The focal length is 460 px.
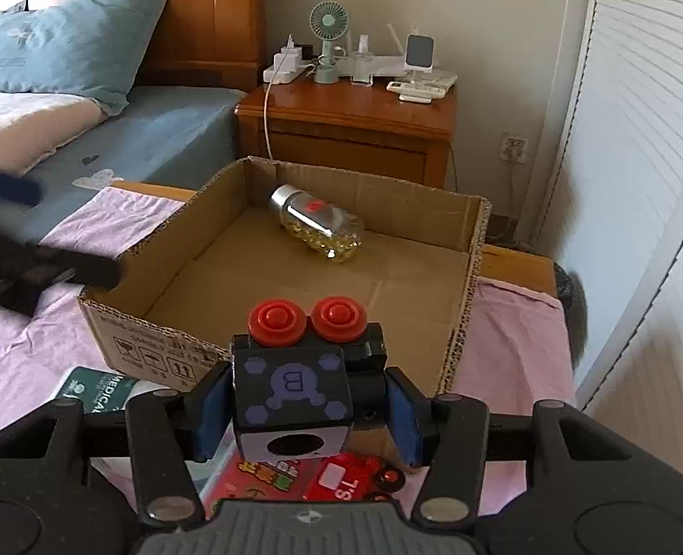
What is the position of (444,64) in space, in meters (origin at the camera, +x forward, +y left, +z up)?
(1.145, -0.288, 0.575)

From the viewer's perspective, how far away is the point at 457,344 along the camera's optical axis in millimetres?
268

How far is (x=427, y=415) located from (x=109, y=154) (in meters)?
0.891

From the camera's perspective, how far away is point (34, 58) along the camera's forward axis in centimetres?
89.0

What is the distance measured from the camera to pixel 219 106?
0.979 m

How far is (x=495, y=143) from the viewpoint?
1.253m

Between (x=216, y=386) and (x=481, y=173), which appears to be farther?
(x=481, y=173)

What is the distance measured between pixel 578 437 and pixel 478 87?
4.143ft

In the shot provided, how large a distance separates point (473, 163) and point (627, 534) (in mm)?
1357

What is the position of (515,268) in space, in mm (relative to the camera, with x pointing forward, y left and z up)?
(447, -177, 9)

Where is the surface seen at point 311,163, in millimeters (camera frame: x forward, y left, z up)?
(986, 63, 248)

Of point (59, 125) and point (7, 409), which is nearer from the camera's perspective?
point (7, 409)

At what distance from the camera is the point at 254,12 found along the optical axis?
992 mm

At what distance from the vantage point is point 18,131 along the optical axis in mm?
709

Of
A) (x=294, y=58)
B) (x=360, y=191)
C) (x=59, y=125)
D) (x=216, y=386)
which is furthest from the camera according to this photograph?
(x=294, y=58)

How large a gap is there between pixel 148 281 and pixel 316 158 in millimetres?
686

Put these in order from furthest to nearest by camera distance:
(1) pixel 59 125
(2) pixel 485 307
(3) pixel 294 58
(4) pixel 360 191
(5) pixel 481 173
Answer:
(5) pixel 481 173
(3) pixel 294 58
(1) pixel 59 125
(4) pixel 360 191
(2) pixel 485 307

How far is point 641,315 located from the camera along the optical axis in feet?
1.721

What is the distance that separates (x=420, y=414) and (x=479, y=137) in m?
1.288

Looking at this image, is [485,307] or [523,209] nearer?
[485,307]

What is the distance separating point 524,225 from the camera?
136.6 centimetres

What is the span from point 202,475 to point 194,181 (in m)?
0.754

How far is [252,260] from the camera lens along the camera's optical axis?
0.420m
